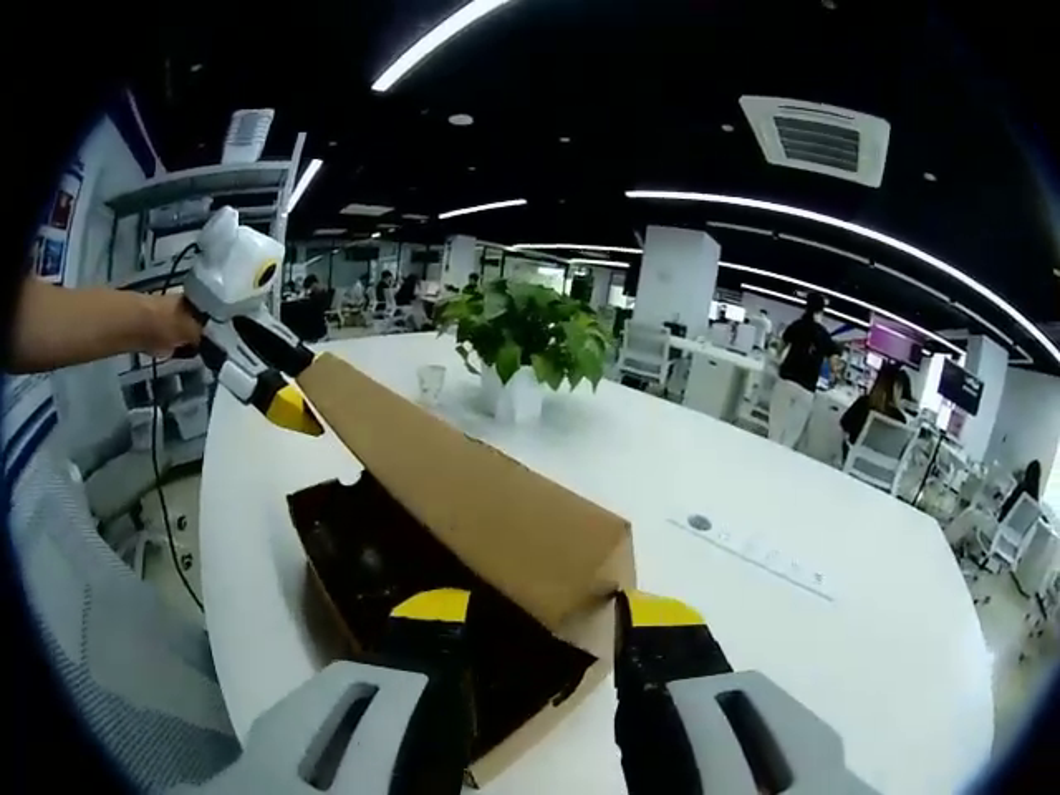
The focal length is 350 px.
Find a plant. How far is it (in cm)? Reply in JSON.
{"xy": [517, 323], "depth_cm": 62.7}
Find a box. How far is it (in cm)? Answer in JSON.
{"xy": [539, 554], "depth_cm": 10.2}
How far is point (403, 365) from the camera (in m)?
1.087
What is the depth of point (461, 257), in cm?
573.4
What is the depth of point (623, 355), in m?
3.346
